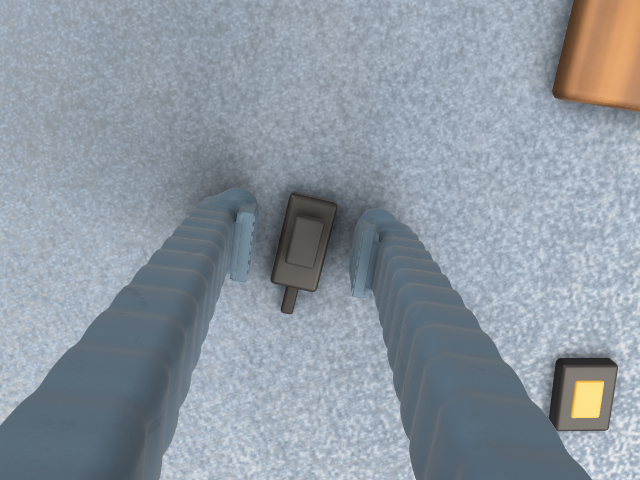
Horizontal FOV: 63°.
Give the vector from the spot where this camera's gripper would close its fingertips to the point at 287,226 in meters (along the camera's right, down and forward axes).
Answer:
(-0.010, -0.009, 0.008)

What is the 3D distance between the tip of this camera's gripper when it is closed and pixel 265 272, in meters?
0.041

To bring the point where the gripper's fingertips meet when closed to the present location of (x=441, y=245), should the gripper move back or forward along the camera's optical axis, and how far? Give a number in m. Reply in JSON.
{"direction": "forward", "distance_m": 0.025}

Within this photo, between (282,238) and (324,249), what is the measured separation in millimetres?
26

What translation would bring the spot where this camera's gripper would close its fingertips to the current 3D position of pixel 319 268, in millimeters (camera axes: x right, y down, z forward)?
(9, 17, 15)

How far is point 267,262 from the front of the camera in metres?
0.327

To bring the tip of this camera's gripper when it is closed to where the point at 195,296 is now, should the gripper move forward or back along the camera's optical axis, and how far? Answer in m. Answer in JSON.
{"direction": "back", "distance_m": 0.148}

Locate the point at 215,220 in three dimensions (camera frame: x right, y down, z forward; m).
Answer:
(-0.050, -0.009, 0.247)

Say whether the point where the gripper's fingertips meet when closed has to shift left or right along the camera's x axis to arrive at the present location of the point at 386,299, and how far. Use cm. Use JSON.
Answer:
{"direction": "right", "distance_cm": 3.7}

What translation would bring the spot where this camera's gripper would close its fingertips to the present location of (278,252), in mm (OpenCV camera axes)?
(-16, 7, 12)

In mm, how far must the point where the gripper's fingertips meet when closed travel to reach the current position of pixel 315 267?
22

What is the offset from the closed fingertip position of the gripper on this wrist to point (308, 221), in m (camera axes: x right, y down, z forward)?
(0.002, -0.012, 0.000)

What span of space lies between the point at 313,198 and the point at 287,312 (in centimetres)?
7.5

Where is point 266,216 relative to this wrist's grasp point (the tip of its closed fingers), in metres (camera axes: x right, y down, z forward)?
(-0.024, -0.015, 0.018)

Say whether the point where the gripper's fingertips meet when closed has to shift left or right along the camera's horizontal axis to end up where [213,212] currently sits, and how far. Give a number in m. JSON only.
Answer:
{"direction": "left", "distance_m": 0.045}

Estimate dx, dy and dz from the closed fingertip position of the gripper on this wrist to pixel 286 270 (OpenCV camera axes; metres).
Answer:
(-0.011, 0.018, 0.014)

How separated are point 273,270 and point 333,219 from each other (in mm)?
48

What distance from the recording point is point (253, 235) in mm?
292

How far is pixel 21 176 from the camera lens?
0.311 m

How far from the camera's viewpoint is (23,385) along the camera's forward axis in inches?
13.45
